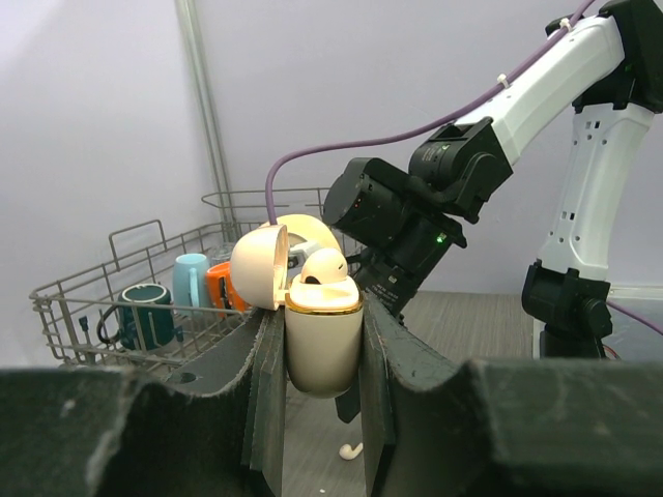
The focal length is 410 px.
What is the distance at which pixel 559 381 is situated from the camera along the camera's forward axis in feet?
0.110

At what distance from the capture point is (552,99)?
384mm

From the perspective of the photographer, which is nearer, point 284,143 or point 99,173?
point 99,173

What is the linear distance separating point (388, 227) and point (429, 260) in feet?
0.178

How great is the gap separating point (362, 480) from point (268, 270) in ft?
1.262

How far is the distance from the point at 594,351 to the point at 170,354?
58.3cm

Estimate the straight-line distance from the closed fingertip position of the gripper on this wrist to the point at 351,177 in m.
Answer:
0.205

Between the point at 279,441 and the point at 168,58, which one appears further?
the point at 168,58

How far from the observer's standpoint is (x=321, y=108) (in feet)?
2.875

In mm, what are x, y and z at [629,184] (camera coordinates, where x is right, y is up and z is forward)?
(513, 114, 694)

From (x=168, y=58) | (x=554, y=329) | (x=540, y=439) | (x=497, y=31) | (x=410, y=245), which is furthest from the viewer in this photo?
(x=168, y=58)

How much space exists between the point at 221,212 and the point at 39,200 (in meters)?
0.434

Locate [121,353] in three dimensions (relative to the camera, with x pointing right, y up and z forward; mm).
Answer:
(-310, -152, 594)

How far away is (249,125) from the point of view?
964 mm

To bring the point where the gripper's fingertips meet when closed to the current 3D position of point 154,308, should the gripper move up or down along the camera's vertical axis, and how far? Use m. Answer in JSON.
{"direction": "down", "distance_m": 0.066}

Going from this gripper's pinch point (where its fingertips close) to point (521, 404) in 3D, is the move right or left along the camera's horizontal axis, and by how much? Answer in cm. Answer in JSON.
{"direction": "right", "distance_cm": 1.8}

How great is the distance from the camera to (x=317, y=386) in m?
0.107

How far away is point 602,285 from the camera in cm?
45.7

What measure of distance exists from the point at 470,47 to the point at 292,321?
0.777 meters

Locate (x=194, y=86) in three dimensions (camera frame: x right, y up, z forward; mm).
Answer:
(-329, 391, 961)

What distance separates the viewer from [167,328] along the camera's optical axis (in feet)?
2.207

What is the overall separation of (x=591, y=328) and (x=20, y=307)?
0.805 metres

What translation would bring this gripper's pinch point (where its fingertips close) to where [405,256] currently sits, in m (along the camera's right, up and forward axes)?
(0.068, 0.013, 0.209)

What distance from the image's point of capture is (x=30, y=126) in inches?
25.27

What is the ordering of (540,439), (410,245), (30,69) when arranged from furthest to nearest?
(30,69), (410,245), (540,439)

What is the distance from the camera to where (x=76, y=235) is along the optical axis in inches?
28.08

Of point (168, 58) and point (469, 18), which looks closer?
point (469, 18)
